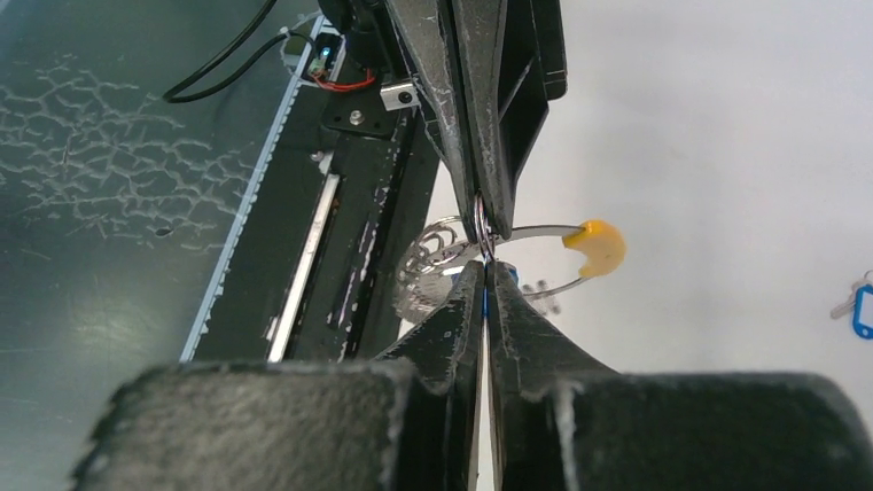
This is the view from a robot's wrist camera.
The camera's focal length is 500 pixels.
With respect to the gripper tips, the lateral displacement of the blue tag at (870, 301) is 34 centimetres to the right.
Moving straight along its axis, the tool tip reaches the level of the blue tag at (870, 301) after 13 centimetres.
